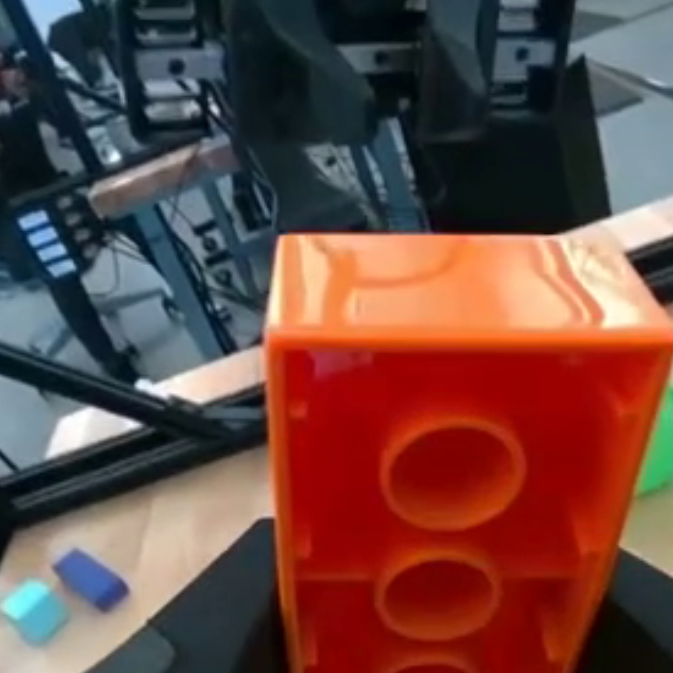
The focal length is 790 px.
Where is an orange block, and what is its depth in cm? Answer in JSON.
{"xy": [471, 351], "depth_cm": 6.3}
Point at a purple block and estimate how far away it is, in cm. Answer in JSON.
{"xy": [84, 571], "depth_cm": 57.8}
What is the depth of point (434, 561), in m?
0.08
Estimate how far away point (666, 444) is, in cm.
44.6
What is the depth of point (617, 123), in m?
3.27
